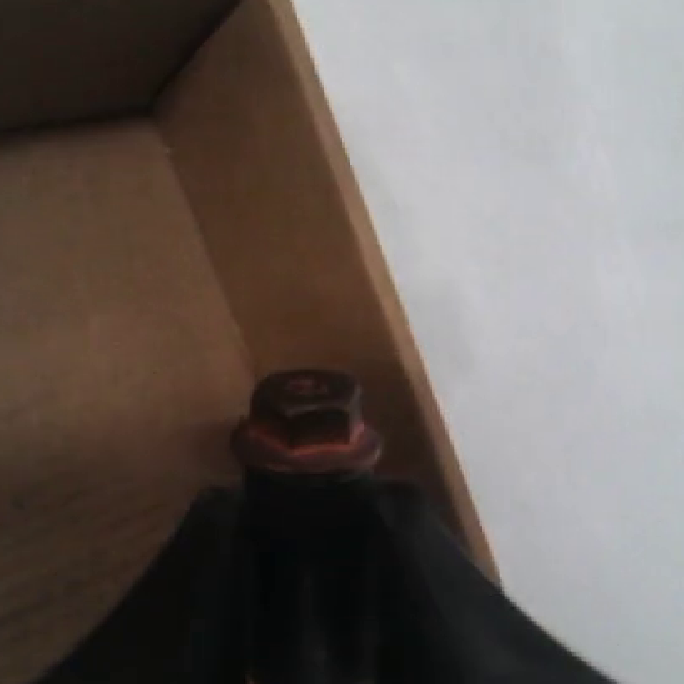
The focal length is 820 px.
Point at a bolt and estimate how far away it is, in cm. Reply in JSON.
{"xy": [306, 427], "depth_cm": 10.1}
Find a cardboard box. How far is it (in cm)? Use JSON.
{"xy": [65, 209], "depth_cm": 16.5}
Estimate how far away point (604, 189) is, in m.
0.246
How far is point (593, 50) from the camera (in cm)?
25.6
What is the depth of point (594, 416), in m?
0.226
